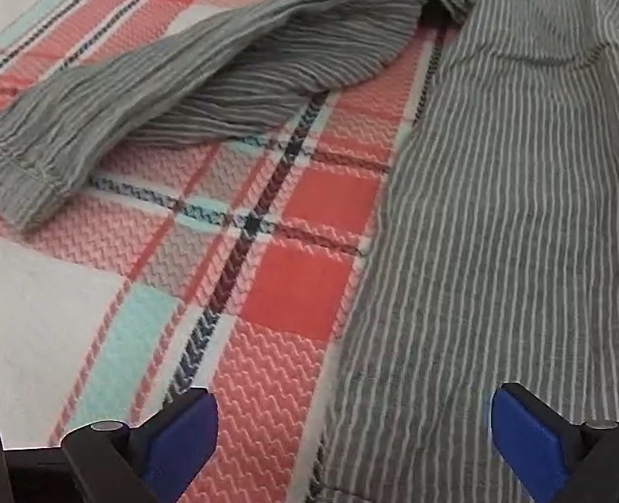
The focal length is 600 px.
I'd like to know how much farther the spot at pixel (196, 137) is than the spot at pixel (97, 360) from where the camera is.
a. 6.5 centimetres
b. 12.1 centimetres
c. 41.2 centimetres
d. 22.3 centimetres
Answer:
a
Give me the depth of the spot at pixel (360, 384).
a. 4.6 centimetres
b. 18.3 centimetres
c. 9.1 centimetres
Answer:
b
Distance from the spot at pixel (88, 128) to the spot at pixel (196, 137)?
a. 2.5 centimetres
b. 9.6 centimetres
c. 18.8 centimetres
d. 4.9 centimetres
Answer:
d
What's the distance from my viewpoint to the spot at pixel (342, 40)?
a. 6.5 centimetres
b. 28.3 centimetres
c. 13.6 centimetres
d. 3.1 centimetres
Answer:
b
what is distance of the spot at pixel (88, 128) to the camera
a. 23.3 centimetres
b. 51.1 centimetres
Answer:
a
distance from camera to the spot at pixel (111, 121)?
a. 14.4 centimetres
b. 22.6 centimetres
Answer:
b
